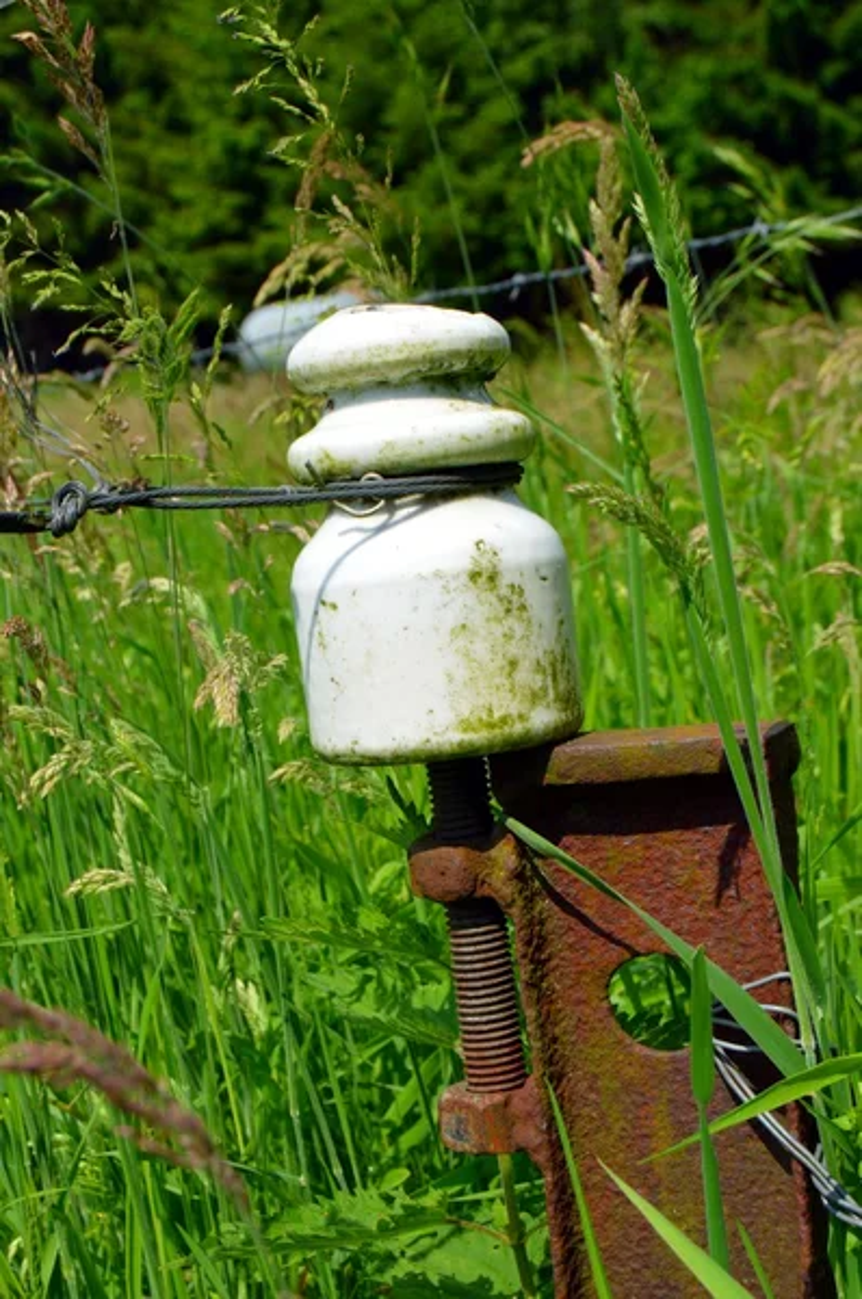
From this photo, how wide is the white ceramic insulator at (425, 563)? The physical width of the white ceramic insulator at (425, 563) comes out to 0.068 m.
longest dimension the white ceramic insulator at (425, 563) Lengthwise, the white ceramic insulator at (425, 563) comes in at around 0.116 m.
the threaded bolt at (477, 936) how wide The threaded bolt at (477, 936) is approximately 0.015 m in width.
